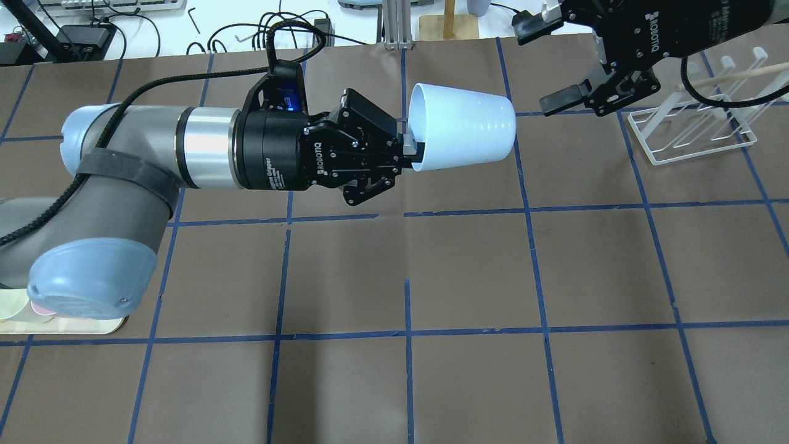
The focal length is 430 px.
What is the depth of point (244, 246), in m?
0.873
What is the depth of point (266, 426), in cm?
73.5
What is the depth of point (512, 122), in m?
0.375
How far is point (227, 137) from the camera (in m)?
0.371
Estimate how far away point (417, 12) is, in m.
1.231
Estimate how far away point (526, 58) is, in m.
1.036
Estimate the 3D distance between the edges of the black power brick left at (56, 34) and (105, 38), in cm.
12.6
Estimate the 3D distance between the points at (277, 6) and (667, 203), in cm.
115.8
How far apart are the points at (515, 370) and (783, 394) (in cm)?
43.7
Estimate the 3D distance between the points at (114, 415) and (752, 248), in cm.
120.7
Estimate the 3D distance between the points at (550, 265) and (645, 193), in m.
0.256
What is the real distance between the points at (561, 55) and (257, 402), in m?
1.001
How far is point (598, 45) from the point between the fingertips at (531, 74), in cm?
6.1
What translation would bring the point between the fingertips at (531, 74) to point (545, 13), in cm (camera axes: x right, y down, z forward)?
-0.5, -3.2, -5.2
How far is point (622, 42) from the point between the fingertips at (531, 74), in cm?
7.7
